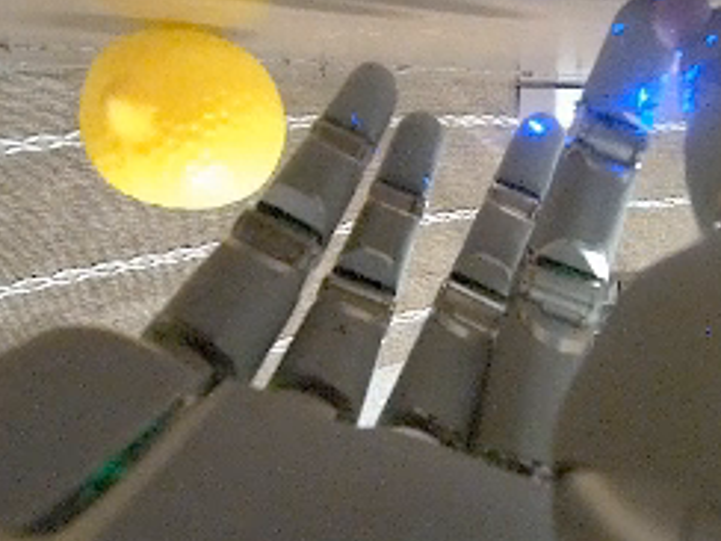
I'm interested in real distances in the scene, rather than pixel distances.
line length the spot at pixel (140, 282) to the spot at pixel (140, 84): 45.0 cm
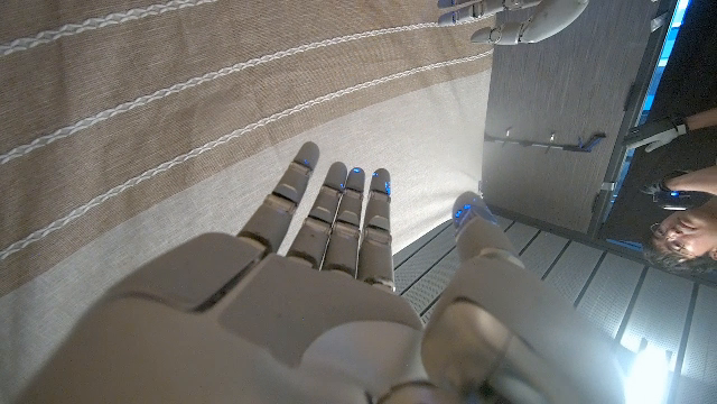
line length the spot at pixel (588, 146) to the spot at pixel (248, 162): 186.3 cm
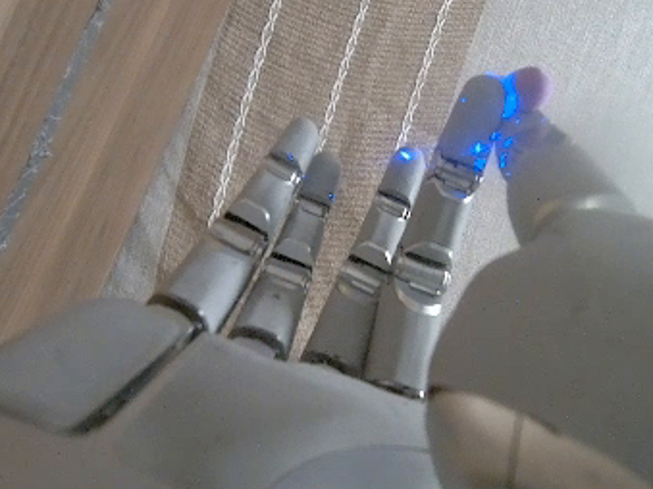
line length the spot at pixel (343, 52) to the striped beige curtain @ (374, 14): 6.5 cm
